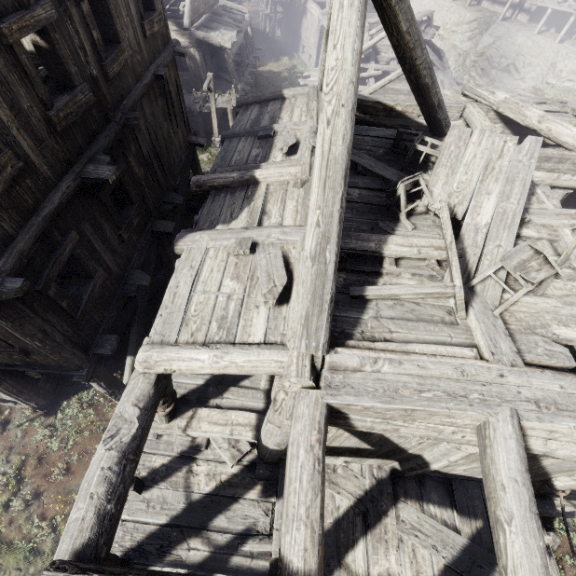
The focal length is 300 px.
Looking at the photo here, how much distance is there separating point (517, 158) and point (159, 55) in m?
9.40

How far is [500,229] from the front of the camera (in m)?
4.73

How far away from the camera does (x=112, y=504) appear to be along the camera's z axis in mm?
3356

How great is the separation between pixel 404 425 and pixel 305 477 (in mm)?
1456

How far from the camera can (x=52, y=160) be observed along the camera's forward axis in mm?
5095

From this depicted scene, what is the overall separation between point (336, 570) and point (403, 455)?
2.09m

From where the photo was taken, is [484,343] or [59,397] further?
[59,397]

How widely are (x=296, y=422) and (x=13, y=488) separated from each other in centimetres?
859

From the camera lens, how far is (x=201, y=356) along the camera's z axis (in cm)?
388

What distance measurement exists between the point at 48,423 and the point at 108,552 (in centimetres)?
672

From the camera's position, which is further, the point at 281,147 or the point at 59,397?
the point at 59,397

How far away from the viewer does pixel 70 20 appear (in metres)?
5.22

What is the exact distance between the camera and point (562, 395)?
11.6 ft

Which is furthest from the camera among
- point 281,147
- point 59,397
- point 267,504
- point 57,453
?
point 59,397

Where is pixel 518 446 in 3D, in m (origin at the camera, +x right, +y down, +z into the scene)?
(2.48, 1.71, 3.21)

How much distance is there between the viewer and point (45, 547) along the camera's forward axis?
6.61m

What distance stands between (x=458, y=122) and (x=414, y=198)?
5615 millimetres

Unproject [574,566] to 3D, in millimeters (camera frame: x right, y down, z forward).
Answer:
(6757, 6568, 7025)

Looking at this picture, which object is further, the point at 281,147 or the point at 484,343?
the point at 281,147

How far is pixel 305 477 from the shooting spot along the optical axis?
9.79 ft

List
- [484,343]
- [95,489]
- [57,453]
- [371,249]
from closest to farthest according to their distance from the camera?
[95,489] < [484,343] < [371,249] < [57,453]

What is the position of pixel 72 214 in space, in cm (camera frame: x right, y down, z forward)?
(-409, -138, 563)

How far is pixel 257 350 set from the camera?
3797mm
